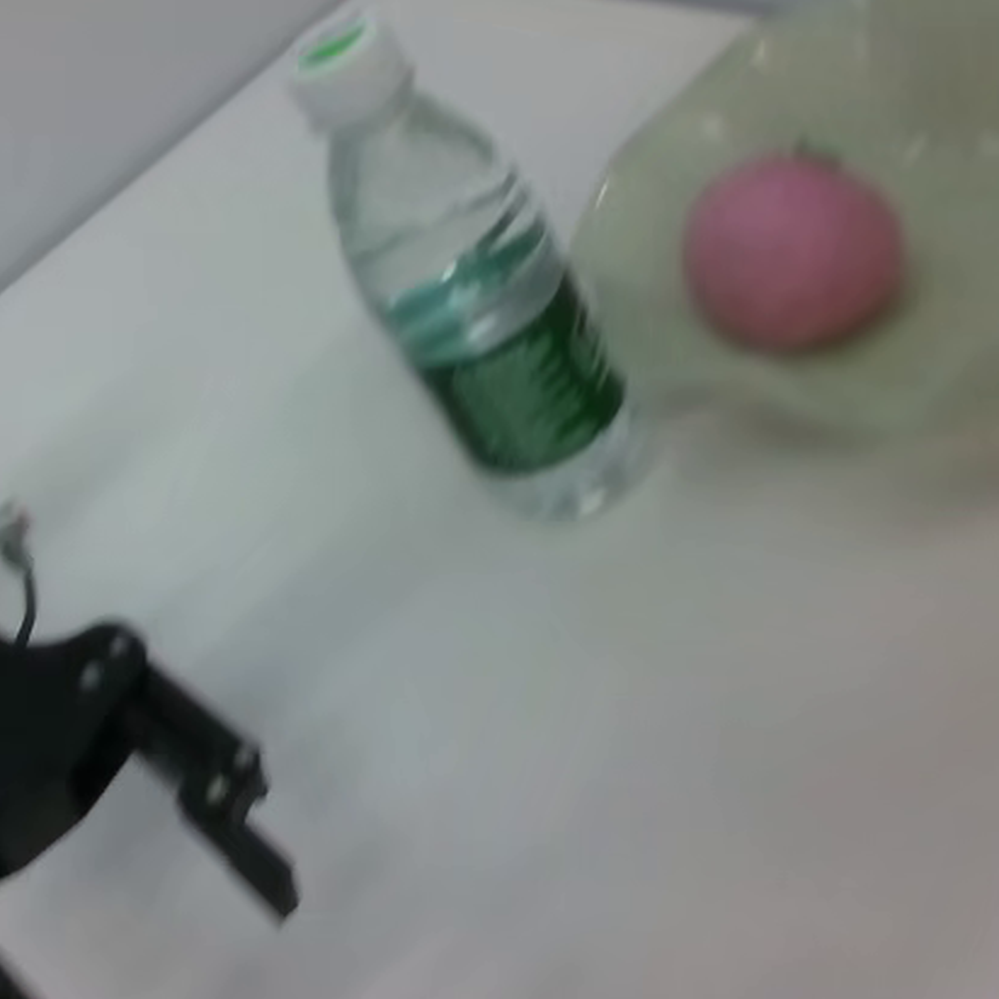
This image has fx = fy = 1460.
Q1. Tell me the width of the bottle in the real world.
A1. About 5.7 cm.

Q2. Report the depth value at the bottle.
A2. About 42.8 cm.

